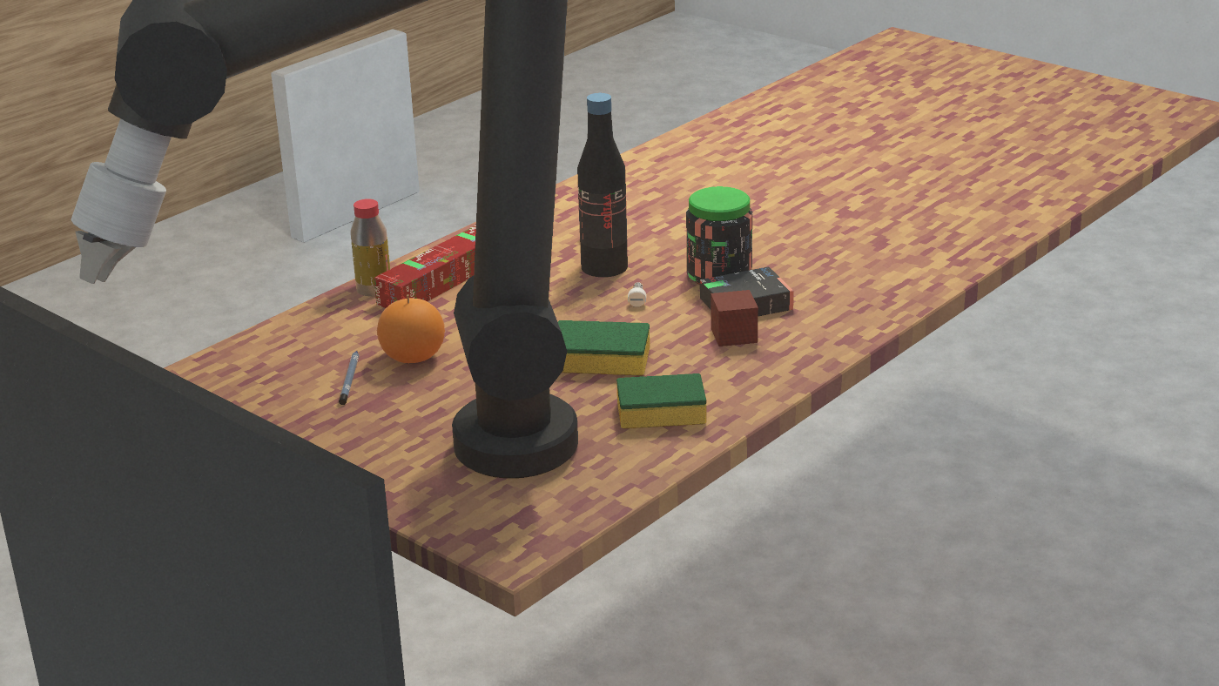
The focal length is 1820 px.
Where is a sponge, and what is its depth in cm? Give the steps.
Position in the image: (661, 400)
Endpoints: (617, 403), (705, 398)
Size in the image = √((705 − 617)² + (403 − 398)²) = 88 px
Actual size ≈ 9.5 cm
Depth = focal length × actual size ÷ size in the image = 1820 × 9.5 ÷ 88 = 196.5 cm
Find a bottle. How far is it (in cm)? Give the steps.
Position in the image: (368, 245)
Endpoints: (365, 200), (374, 295)
Size in the image = √((374 − 365)² + (295 − 200)²) = 95 px
Actual size ≈ 12.3 cm
Depth = focal length × actual size ÷ size in the image = 1820 × 12.3 ÷ 95 = 235.6 cm
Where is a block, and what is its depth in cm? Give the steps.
Position in the image: (734, 318)
Endpoints: (732, 292), (736, 344)
Size in the image = √((736 − 732)² + (344 − 292)²) = 52 px
Actual size ≈ 6.2 cm
Depth = focal length × actual size ÷ size in the image = 1820 × 6.2 ÷ 52 = 217.0 cm
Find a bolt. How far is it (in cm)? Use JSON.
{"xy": [636, 295], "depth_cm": 222.0}
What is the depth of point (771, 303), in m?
2.197
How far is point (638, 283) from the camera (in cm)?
224.9
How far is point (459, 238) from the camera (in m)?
2.328
